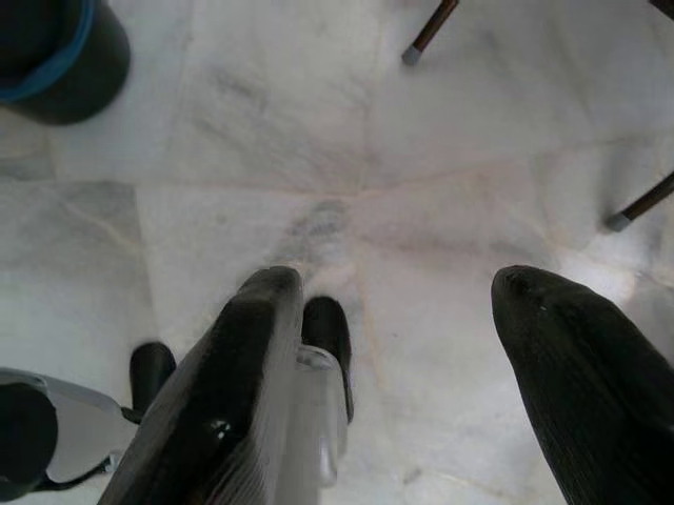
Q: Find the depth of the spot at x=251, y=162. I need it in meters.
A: 0.677 m.
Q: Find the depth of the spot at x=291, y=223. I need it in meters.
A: 0.670 m.
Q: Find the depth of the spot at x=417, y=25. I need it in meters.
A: 0.658 m.
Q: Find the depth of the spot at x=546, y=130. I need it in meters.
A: 0.650 m.
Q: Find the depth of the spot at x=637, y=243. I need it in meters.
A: 0.650 m.
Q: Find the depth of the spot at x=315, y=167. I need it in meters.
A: 0.672 m.
